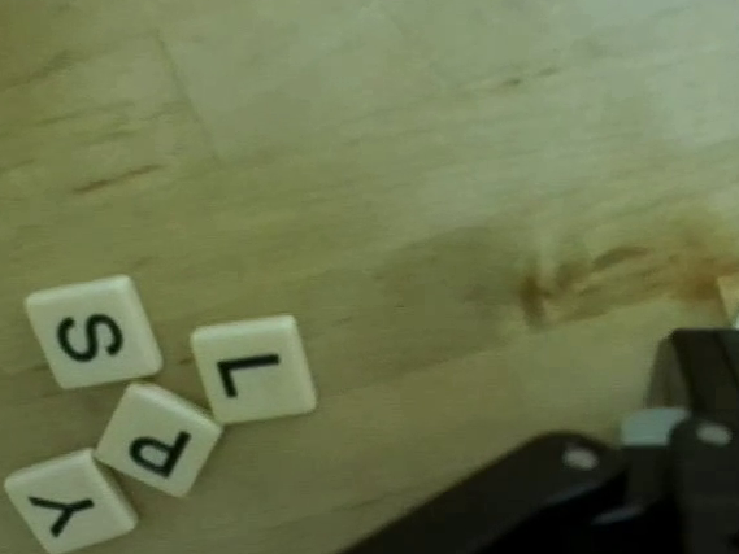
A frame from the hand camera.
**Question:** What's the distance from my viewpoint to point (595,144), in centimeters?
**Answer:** 15.6 cm

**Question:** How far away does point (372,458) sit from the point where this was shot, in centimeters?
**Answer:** 18.5 cm

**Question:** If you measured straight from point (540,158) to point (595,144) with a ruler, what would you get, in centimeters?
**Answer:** 0.9 cm

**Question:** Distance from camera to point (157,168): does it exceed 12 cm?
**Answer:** Yes

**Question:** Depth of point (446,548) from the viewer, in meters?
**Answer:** 0.102 m

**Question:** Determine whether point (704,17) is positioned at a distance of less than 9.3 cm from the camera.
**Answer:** No

